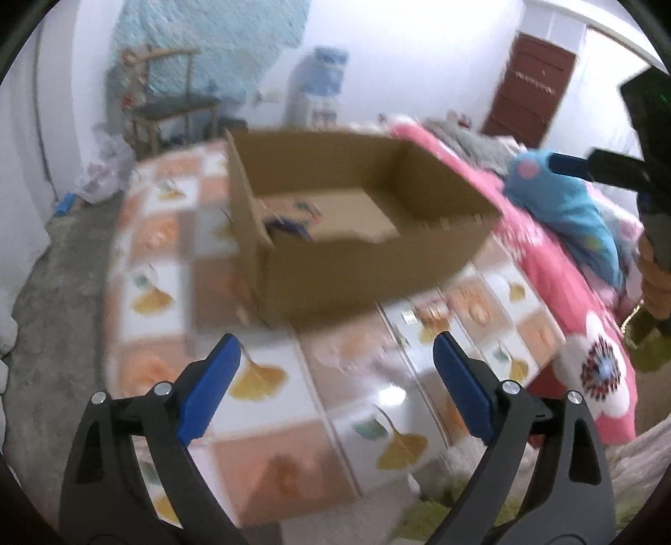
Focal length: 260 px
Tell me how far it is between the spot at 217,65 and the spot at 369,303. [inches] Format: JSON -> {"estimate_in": 73.1}
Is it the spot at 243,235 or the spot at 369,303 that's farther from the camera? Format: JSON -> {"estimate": "spot at 369,303"}
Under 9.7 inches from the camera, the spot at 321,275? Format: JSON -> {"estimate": true}
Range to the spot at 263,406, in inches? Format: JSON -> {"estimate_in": 7.2}
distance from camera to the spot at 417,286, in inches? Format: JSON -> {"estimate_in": 12.1}
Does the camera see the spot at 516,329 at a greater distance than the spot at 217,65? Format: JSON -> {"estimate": false}
